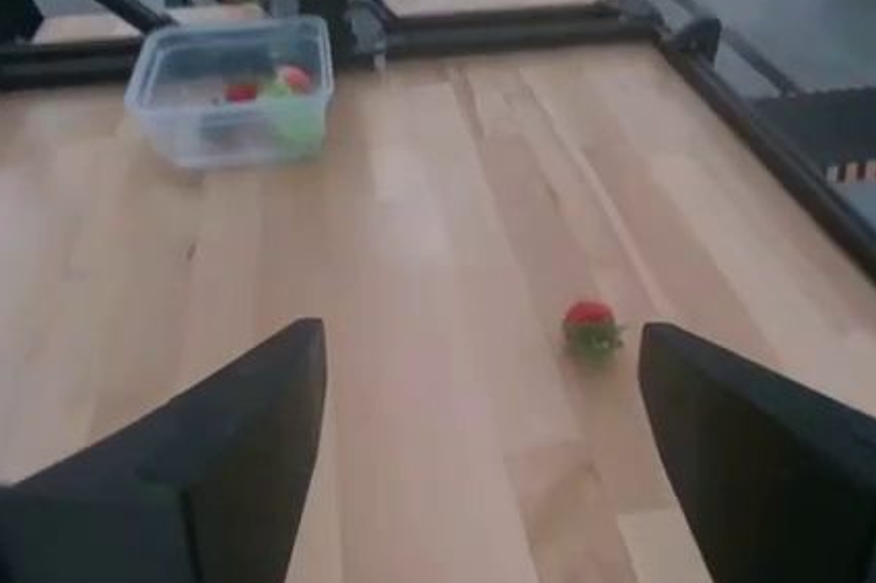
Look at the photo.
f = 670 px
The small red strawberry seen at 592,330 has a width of 36 millimeters.
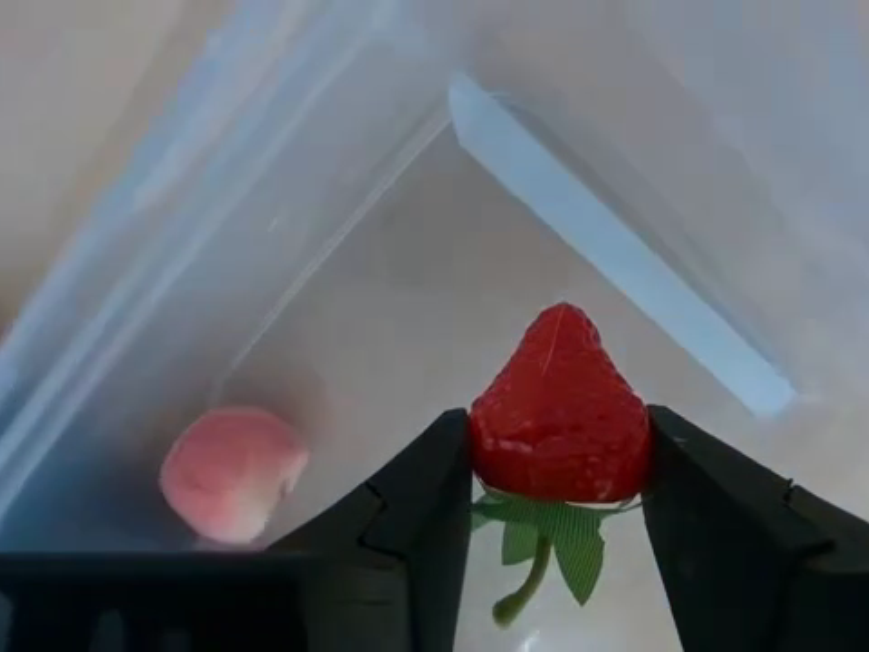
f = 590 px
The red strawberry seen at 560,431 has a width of 28 millimeters.
